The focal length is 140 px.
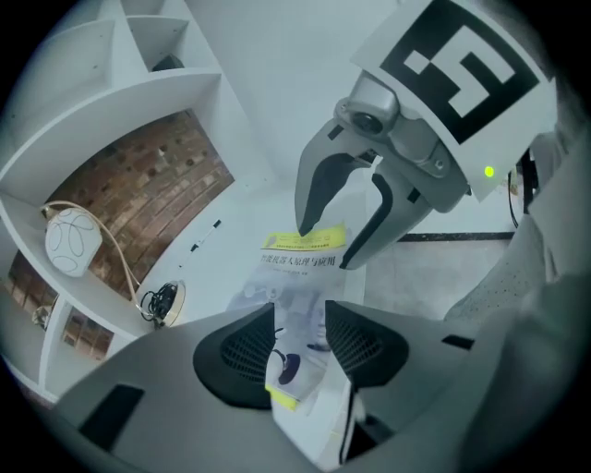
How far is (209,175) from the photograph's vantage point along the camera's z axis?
1.924ft

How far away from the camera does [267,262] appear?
0.253 m

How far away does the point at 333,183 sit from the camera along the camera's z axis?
0.137 meters

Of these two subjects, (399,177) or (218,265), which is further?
(218,265)

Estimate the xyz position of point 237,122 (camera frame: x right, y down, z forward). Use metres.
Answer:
(-0.229, -0.440, 0.431)

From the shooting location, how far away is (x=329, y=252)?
0.219 metres

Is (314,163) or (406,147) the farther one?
(314,163)

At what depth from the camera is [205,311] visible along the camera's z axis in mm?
245

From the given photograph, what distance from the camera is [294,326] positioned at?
156 millimetres

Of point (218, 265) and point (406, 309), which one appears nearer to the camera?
point (218, 265)

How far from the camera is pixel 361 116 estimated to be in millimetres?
79

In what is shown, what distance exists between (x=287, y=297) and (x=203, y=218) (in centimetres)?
50.6

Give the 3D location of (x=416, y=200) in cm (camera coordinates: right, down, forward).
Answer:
(9.8, -2.8, 9.3)

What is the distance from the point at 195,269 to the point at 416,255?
4.046 feet

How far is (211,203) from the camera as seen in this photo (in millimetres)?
538

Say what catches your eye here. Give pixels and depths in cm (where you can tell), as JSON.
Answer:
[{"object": "book", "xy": [301, 267], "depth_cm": 21.8}, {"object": "round white lamp", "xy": [69, 242]}, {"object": "cable coil", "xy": [157, 297]}]

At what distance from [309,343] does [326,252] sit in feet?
0.432

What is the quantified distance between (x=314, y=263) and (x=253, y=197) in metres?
0.470
